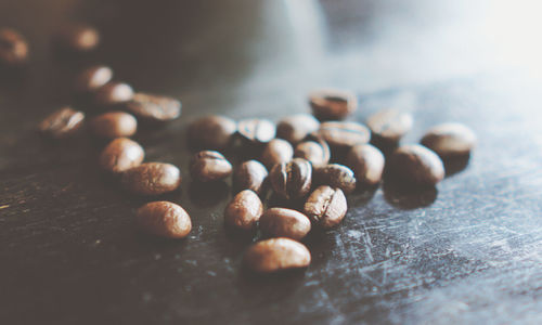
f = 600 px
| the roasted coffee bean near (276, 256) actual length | 0.011 metres. |
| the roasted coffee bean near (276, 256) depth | 0.098 metres. |
